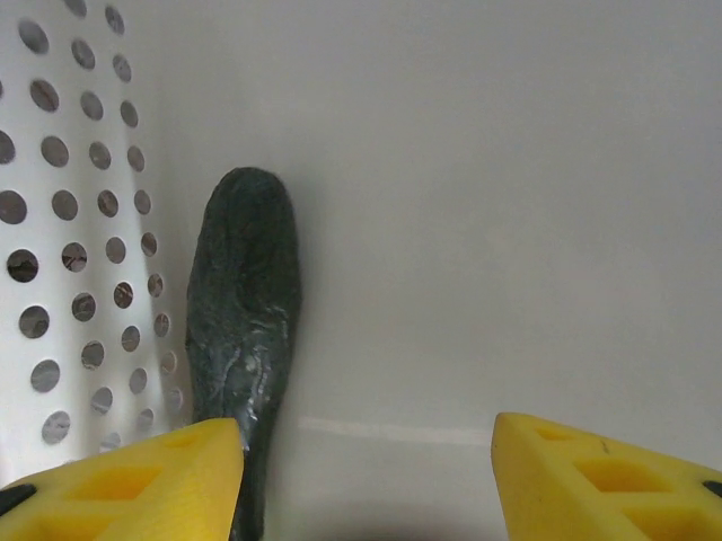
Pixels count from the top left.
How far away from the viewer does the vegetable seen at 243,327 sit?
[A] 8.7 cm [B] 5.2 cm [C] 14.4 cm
C
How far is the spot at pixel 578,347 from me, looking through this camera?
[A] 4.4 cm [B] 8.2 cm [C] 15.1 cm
C
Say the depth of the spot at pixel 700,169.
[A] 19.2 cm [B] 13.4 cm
B
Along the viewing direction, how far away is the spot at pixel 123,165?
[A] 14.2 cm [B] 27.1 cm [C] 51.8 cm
A
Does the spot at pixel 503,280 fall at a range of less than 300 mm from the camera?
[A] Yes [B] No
A
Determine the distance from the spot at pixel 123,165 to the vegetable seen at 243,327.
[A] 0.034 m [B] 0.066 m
B
